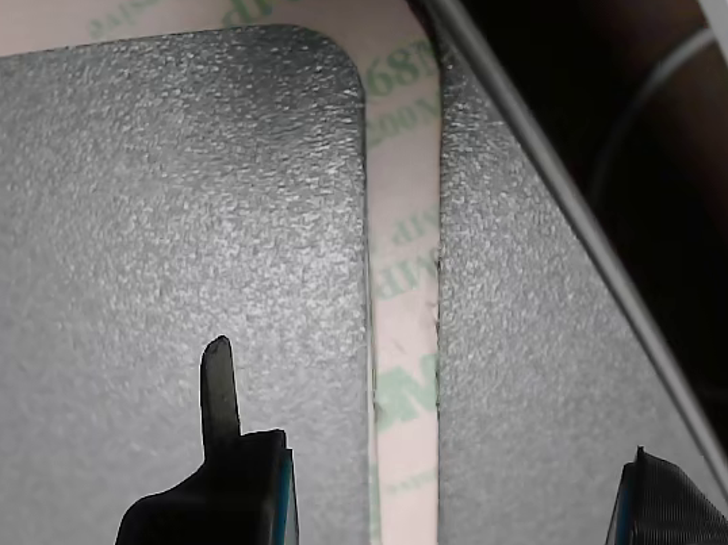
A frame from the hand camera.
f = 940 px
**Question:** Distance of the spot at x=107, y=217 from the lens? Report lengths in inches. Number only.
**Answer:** 6.3

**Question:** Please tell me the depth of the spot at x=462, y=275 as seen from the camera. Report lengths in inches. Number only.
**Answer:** 6.6

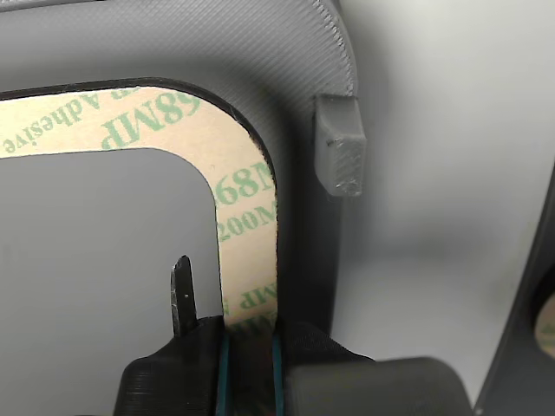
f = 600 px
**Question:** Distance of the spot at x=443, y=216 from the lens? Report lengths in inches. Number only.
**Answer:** 7.9

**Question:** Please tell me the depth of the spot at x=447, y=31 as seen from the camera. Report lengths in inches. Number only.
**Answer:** 6.5

